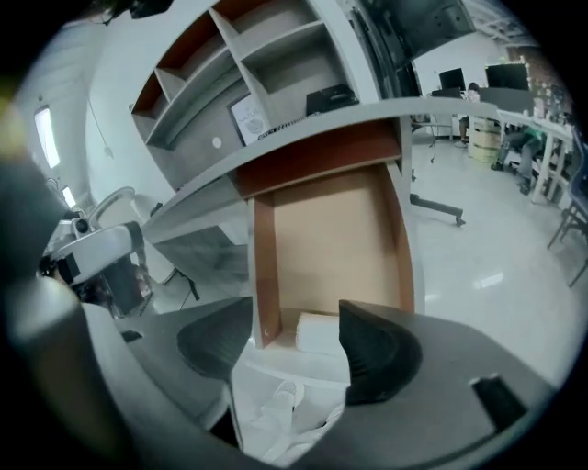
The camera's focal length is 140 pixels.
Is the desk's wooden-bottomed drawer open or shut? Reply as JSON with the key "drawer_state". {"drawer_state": "open"}
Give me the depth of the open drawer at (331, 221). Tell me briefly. Depth: 0.190 meters.
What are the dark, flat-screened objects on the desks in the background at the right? They are computer monitors.
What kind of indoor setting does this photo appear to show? It shows an office or lab-like room with desks and monitors.
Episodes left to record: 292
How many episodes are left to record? There are 292 episodes left to record.
